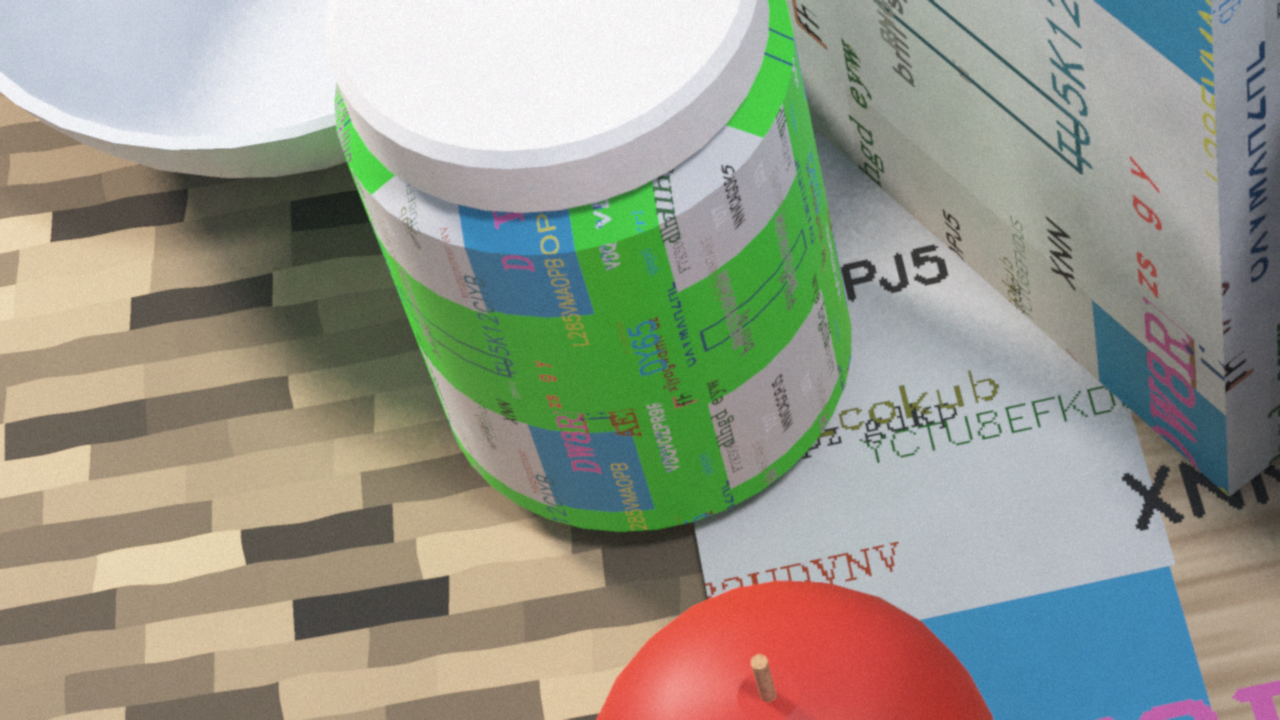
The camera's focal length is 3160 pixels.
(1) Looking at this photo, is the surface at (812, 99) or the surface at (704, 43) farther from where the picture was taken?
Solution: The surface at (812, 99).
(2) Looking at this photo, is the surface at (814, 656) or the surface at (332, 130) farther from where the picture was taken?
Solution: The surface at (332, 130).
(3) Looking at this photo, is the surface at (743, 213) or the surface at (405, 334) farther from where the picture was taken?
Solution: The surface at (405, 334).
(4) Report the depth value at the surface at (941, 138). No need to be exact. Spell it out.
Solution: Five hundred sixty-four millimetres.
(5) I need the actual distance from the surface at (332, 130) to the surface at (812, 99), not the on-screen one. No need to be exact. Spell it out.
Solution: Ninety-three millimetres.
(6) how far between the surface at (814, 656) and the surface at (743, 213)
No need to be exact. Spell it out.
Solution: Seventy-five millimetres.
